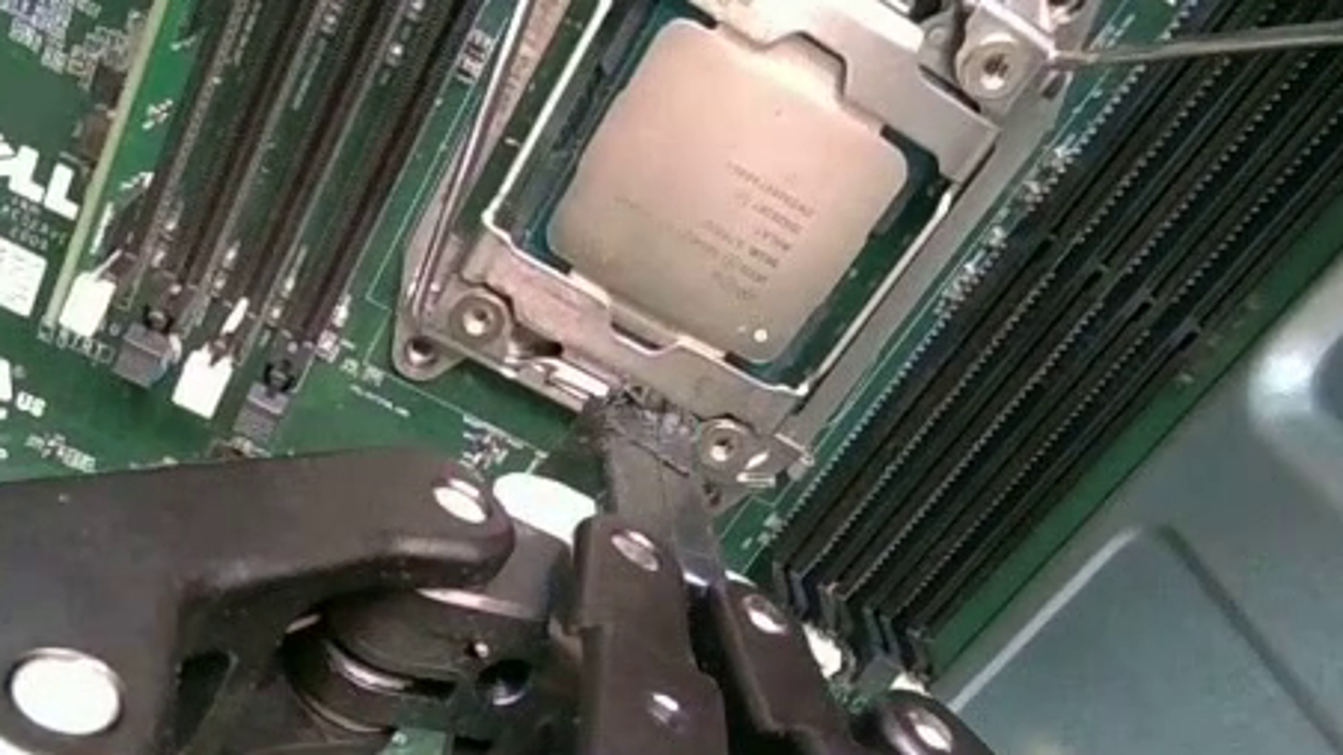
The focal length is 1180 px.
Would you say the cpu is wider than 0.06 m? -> Nope.
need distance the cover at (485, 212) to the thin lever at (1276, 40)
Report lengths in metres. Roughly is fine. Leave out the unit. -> 0.10
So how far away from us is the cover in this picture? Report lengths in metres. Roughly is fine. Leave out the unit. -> 0.18
